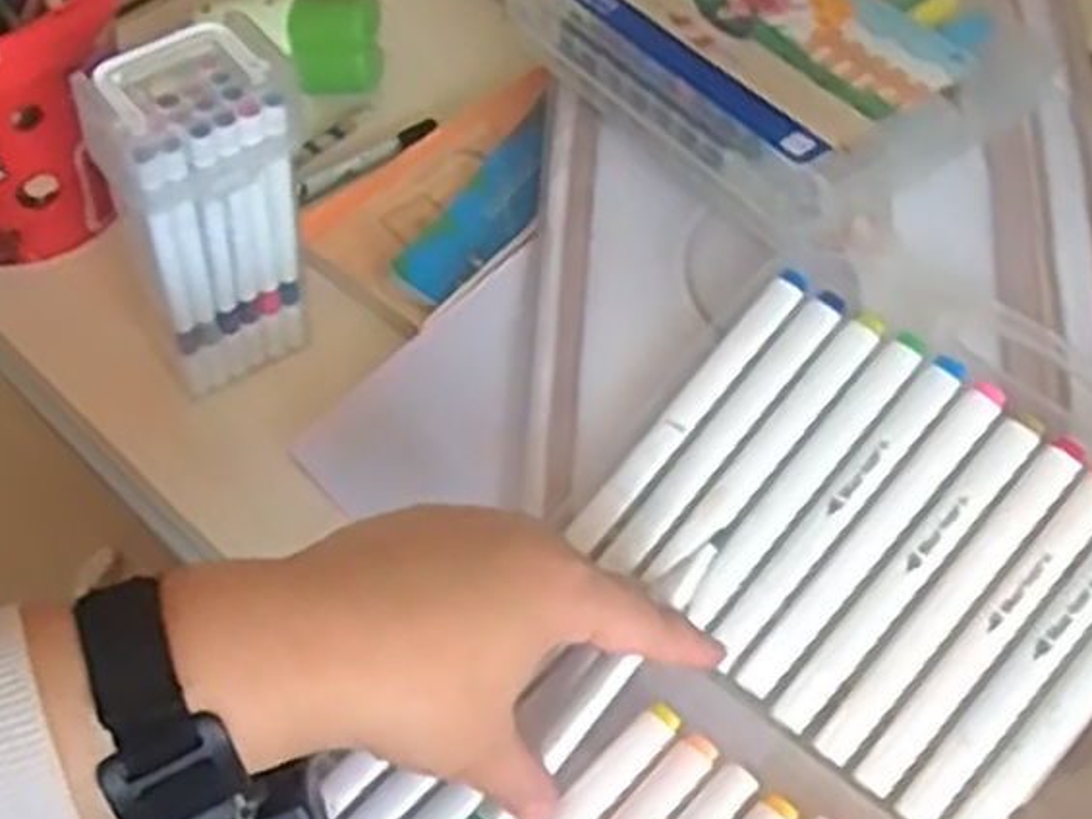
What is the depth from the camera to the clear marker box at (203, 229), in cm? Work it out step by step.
Edges: (156, 39), (287, 353)
Actual size across the view ≈ 13.5 cm
Size in the image = √((287 - 156)² + (353 - 39)²) = 340 px
Focal length ≈ 1400 px
Distance from the camera = focal length · actual size / size in the image = 1400 · 13.5 / 340 = 55.6 cm
